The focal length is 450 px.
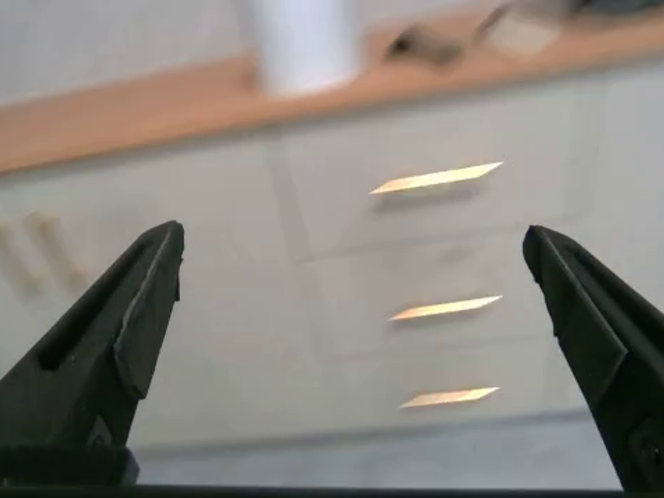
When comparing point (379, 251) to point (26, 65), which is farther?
point (26, 65)

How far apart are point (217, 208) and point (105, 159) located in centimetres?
16.4

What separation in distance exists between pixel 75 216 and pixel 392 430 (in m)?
0.793

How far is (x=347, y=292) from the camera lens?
2.490ft

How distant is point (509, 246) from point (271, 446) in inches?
27.99

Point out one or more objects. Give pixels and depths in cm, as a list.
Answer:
- blurred utensils (432,47): 67.1 cm
- drawers (437,180): 64.1 cm
- white container (296,40): 55.7 cm

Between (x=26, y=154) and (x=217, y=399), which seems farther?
(x=217, y=399)

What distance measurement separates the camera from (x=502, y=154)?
64.2cm

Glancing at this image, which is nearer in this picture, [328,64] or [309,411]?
[328,64]

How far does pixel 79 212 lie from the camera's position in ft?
2.177

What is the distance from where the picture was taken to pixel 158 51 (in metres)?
1.100

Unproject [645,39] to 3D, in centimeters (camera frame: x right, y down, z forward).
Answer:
(39.9, -26.8, 58.4)

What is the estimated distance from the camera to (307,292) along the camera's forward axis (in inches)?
29.57

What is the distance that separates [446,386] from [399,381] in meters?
0.098

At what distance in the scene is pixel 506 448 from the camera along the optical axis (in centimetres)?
97.0

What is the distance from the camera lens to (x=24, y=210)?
66.2 centimetres

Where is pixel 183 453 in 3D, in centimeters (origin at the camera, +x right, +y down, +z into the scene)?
(-35.9, 49.2, 108.4)

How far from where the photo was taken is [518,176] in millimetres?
662
